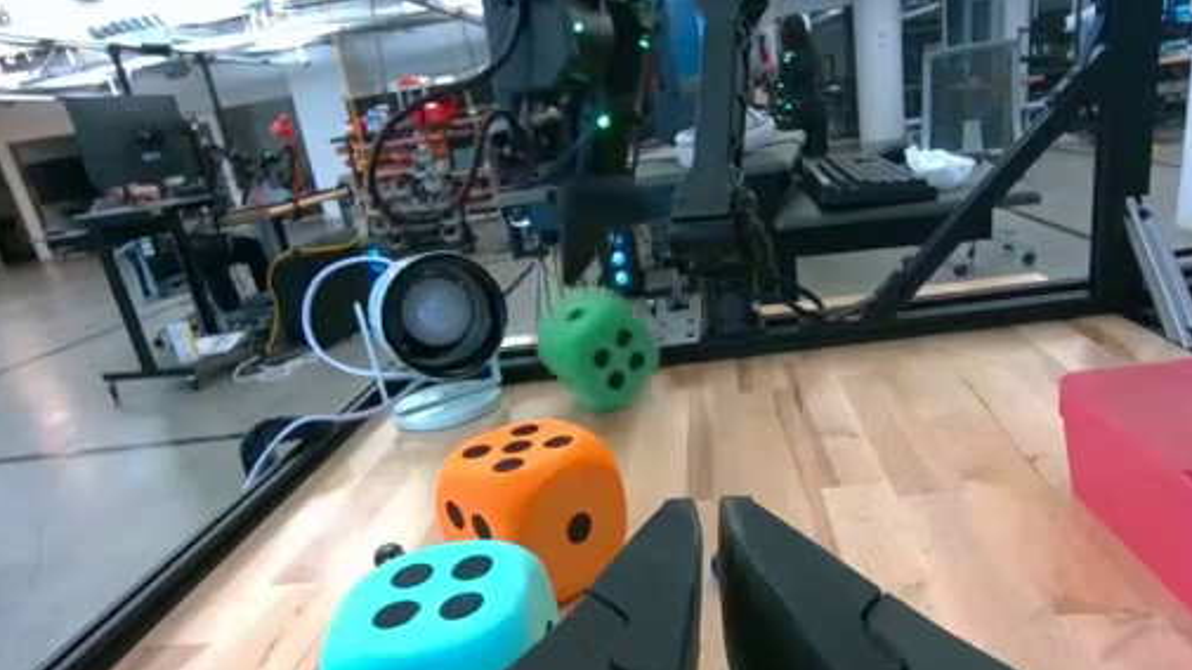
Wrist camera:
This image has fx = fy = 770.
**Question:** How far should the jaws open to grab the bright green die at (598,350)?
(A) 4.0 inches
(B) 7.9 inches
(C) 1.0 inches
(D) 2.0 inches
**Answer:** (A)

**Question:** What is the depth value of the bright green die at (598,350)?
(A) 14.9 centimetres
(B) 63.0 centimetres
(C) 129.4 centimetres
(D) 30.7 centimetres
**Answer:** (B)

